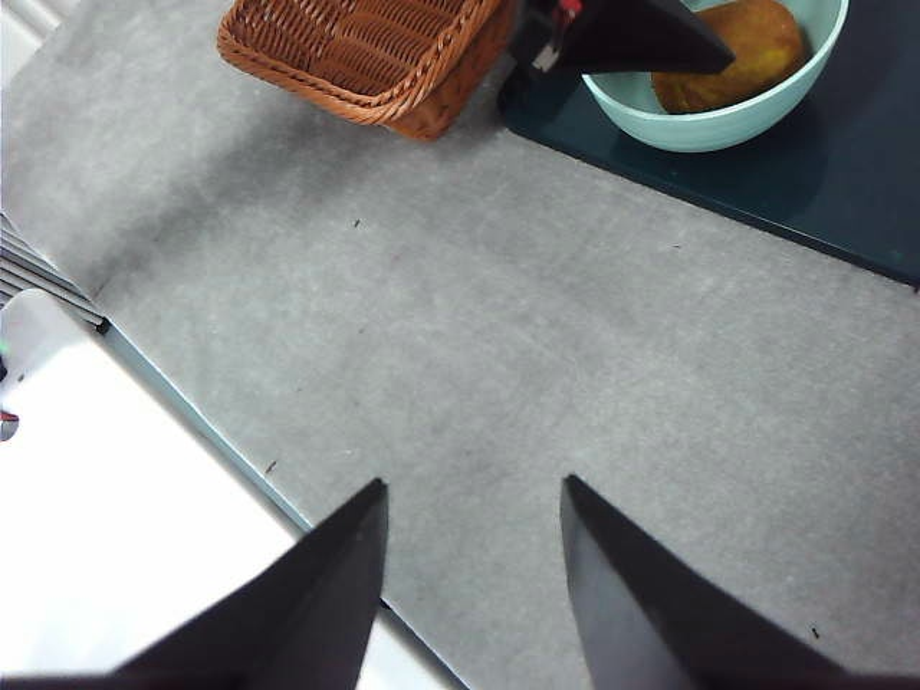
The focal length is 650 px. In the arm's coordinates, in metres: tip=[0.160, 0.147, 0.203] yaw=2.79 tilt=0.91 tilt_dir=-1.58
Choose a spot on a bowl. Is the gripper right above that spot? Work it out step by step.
Bowl: pixel (719, 122)
Where the gripper would land: (640, 597)
Error right in the image ≈ 0.065 m
Error up in the image ≈ 0.186 m
Image right, in the arm's axes = (cos(yaw), sin(yaw)) = (cos(2.79), sin(2.79)) = (-0.939, 0.344)
Image up, in the arm's axes = (-sin(yaw), cos(yaw)) = (-0.344, -0.939)
Move = error right × image right + error up × image up = 0.065 × (-0.939, 0.344) + 0.186 × (-0.344, -0.939) = (-0.125, -0.152) m
New position = tip + move = (0.160, 0.147) + (-0.125, -0.152) = (0.035, -0.005) m
Length of the move = √((-0.125)² + (-0.152)²) = 0.197 m
Lined up (within 0.02 m)? 0.197 ≥ 0.02, so no
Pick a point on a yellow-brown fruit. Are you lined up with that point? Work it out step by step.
Yellow-brown fruit: pixel (764, 43)
Where the gripper would land: (640, 597)
Error right in the image ≈ 0.091 m
Error up in the image ≈ 0.226 m
Image right, in the arm's axes = (cos(yaw), sin(yaw)) = (cos(2.79), sin(2.79)) = (-0.939, 0.344)
Image up, in the arm's axes = (-sin(yaw), cos(yaw)) = (-0.344, -0.939)
Move = error right × image right + error up × image up = 0.091 × (-0.939, 0.344) + 0.226 × (-0.344, -0.939) = (-0.163, -0.181) m
New position = tip + move = (0.160, 0.147) + (-0.163, -0.181) = (-0.003, -0.034) m
Length of the move = √((-0.163)² + (-0.181)²) = 0.244 m
Lined up (within 0.02 m)? 0.244 ≥ 0.02, so no
